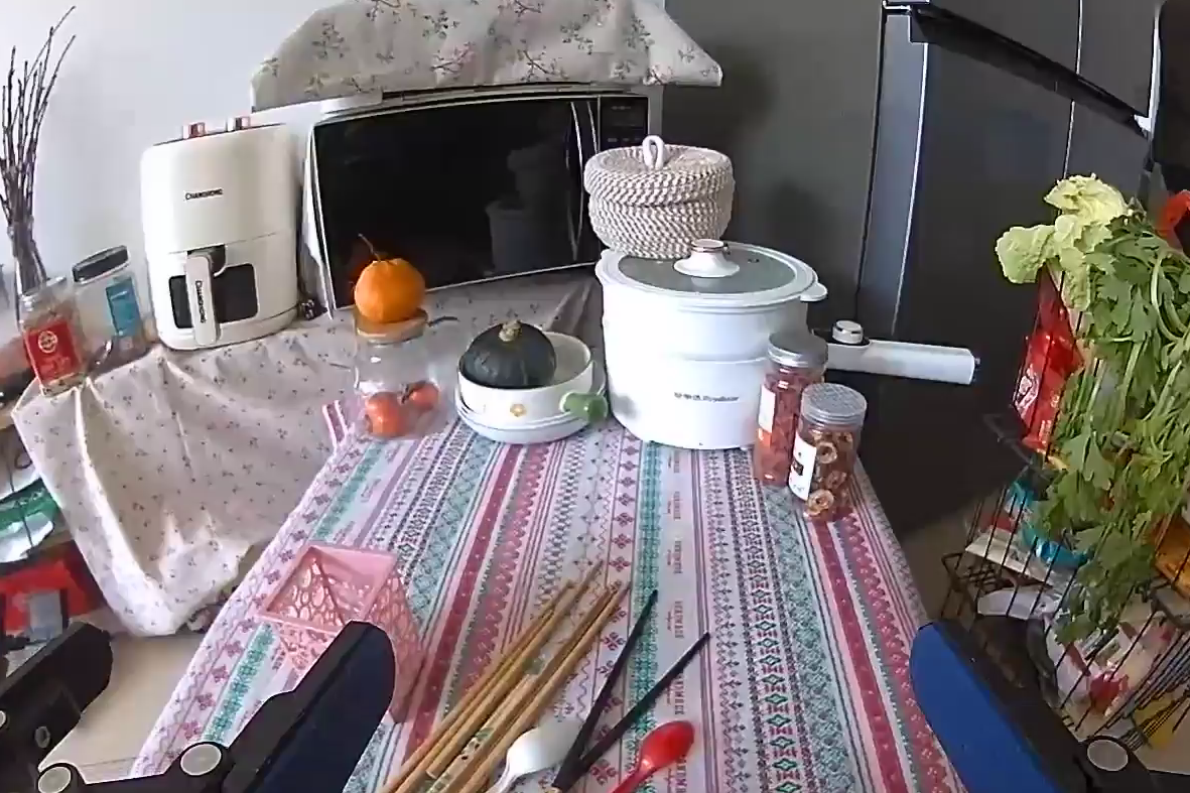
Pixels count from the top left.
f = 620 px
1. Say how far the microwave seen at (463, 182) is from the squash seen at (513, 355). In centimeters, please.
26.0 cm
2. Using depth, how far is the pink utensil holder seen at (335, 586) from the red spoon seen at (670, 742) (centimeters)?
25.5 cm
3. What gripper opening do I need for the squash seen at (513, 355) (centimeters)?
9.8 cm
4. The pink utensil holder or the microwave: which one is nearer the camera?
the pink utensil holder
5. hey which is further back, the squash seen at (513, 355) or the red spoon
the squash
